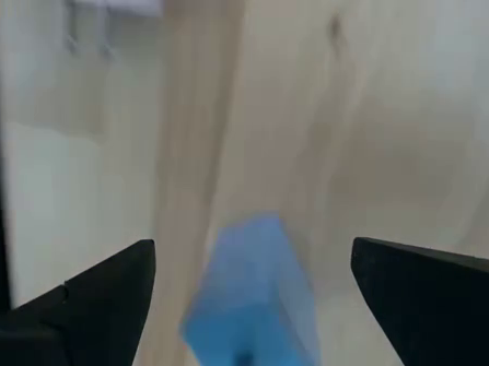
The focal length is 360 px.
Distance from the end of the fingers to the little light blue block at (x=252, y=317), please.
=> approximately 23 millimeters
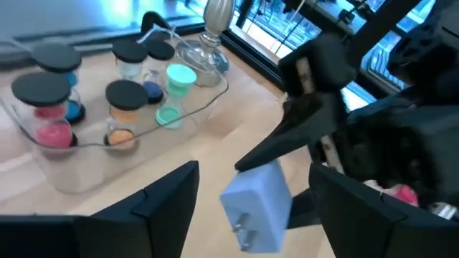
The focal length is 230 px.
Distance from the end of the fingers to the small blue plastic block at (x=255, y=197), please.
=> approximately 40 millimeters
